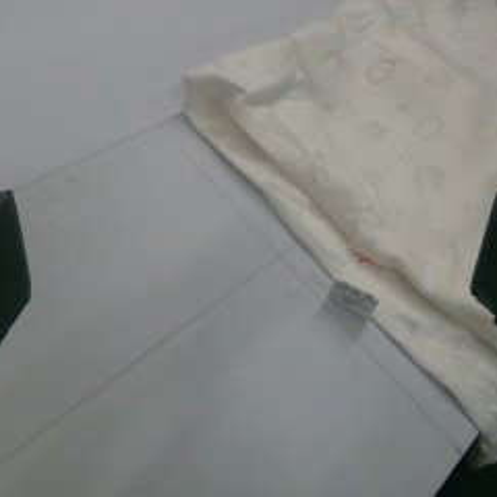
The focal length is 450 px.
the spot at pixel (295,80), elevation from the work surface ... 18mm.
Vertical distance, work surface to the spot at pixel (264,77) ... 24mm.
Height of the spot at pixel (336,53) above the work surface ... 17mm.
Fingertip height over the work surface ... 83mm.
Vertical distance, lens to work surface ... 171mm.
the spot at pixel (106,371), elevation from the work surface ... 0mm.
